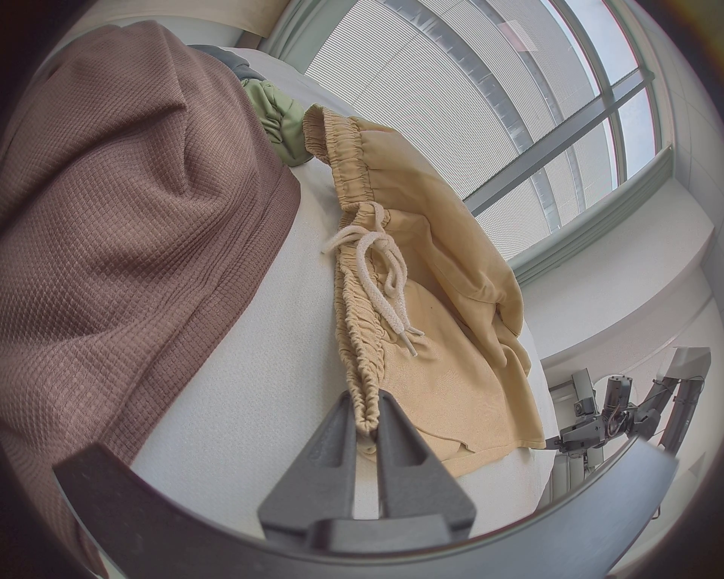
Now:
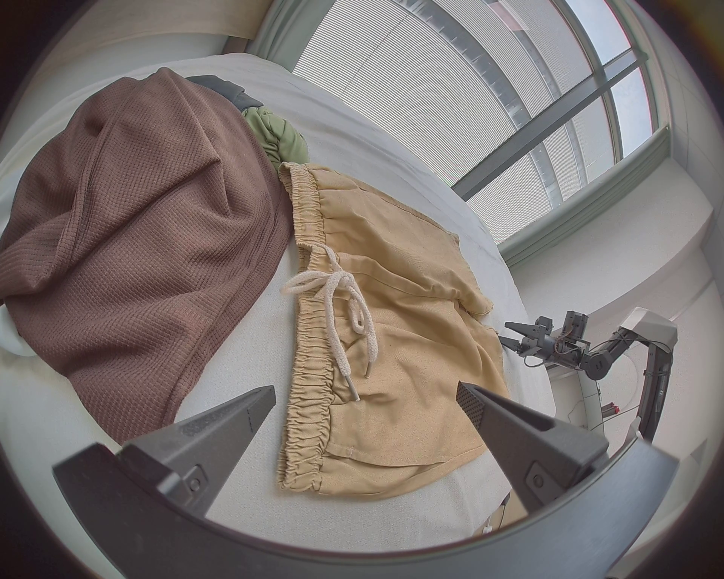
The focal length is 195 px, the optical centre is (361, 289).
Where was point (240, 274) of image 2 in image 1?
[185, 301]
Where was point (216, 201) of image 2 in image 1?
[164, 167]
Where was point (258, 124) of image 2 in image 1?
[258, 96]
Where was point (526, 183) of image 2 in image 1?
[525, 206]
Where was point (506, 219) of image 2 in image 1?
[503, 243]
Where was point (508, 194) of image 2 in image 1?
[507, 218]
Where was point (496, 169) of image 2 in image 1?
[497, 192]
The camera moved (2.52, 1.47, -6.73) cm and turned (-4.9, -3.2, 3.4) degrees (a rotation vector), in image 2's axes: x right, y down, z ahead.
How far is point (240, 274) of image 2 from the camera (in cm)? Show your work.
In image 1: (185, 301)
Lens distortion: too large to triangulate
Depth ≈ 13.1 cm
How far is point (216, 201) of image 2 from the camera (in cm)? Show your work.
In image 1: (164, 167)
Lens distortion: too large to triangulate
Depth ≈ 12.1 cm
